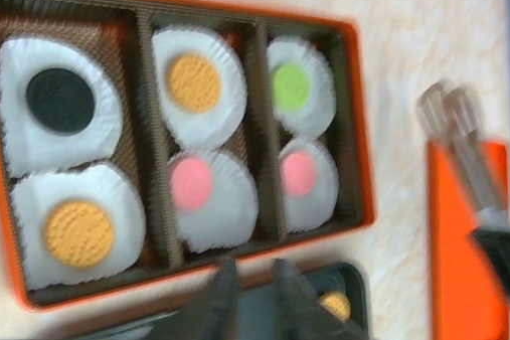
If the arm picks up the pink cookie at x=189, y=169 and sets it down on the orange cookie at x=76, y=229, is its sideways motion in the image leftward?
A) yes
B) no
A)
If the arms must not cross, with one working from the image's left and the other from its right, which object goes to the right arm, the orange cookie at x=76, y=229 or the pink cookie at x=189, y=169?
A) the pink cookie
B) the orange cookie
A)
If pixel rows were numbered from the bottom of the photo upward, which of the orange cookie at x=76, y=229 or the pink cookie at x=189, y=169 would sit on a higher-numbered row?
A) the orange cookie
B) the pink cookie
B)
